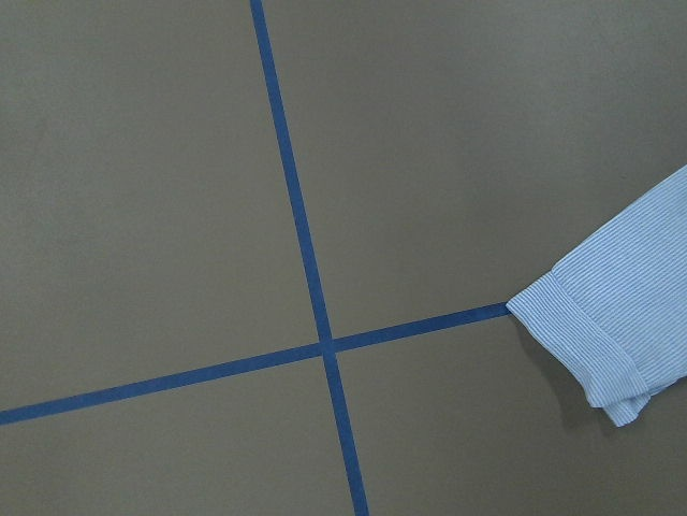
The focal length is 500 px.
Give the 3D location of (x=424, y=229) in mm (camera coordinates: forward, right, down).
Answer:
(389, 63, -25)

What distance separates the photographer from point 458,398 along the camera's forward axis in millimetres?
370

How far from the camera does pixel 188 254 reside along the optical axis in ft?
1.27

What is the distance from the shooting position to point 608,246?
15.19 inches

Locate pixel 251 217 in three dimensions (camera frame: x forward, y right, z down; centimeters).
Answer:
(39.0, -7.2, -3.4)

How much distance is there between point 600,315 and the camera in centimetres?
37.6

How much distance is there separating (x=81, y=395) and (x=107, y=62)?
265 mm

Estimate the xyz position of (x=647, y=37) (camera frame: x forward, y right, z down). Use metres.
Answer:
(0.414, 0.253, -0.187)

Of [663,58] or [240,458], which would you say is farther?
[663,58]

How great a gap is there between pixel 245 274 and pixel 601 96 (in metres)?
0.32

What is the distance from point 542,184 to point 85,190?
36.1 centimetres

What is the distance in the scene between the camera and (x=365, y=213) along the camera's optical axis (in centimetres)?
39.1

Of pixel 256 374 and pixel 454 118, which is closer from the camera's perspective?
pixel 256 374

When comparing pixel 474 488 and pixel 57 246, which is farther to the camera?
pixel 57 246

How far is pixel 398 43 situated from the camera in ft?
1.35

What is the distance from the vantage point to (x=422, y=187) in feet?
1.29

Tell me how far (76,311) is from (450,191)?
302mm

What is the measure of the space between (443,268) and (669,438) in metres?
0.21

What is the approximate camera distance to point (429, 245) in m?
0.39

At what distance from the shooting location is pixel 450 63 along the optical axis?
16.14 inches

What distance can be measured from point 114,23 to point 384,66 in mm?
229
